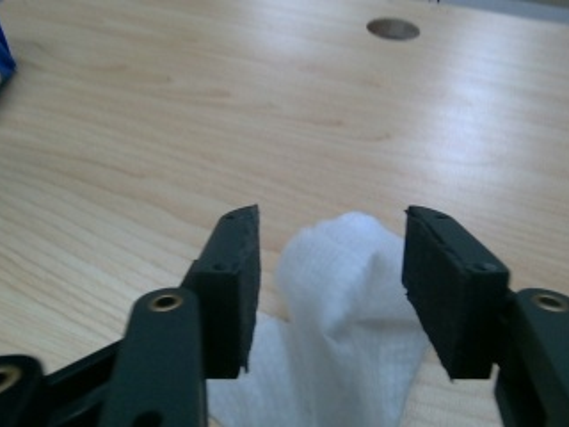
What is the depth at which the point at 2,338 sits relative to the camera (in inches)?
6.36

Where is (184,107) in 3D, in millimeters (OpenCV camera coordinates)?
(-69, -73, 270)

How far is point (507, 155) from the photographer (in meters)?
0.23

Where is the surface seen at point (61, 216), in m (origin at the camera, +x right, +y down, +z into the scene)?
(-0.116, 0.001, 0.205)

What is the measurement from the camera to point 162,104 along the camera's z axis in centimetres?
27.2

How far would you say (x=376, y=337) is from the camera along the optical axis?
5.95 inches

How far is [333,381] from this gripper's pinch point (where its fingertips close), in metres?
0.06

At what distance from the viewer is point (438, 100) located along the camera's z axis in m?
0.28

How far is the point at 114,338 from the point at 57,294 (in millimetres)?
37

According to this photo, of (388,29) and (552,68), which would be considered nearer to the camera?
(552,68)

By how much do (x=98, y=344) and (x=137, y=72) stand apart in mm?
218

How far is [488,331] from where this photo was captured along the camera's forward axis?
0.07 m

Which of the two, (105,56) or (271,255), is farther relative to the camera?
(105,56)

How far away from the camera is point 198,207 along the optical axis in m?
0.21

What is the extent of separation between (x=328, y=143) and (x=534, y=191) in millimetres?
123

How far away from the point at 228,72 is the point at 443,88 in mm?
165

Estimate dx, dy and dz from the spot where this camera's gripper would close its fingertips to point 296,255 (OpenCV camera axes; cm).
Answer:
(-0.8, 1.3, 6.5)

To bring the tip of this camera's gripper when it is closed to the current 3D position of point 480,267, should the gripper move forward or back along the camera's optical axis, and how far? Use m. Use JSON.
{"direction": "back", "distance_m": 0.042}

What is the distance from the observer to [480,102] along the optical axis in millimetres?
275

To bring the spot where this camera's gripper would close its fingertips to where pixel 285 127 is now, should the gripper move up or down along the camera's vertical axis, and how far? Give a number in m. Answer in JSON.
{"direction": "up", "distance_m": 0.063}

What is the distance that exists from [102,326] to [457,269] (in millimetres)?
148

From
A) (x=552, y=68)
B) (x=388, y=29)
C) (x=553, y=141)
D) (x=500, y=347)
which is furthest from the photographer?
(x=388, y=29)

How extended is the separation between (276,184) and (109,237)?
0.09 meters

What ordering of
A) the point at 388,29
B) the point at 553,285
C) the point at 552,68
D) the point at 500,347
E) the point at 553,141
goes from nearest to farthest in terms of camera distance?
the point at 500,347 < the point at 553,285 < the point at 553,141 < the point at 552,68 < the point at 388,29

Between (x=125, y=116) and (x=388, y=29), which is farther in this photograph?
(x=388, y=29)

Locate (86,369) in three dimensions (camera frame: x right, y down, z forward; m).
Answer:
(-0.033, 0.026, 0.065)

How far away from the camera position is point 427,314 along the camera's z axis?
0.281ft
